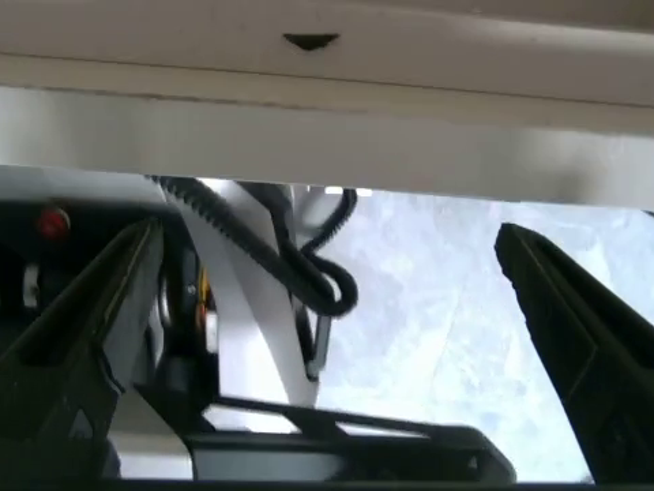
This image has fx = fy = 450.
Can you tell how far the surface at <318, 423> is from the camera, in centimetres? Around 30.6 cm
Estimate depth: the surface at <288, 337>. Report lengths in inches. Around 20.1 in
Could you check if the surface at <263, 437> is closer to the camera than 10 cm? No
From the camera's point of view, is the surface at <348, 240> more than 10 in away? Yes
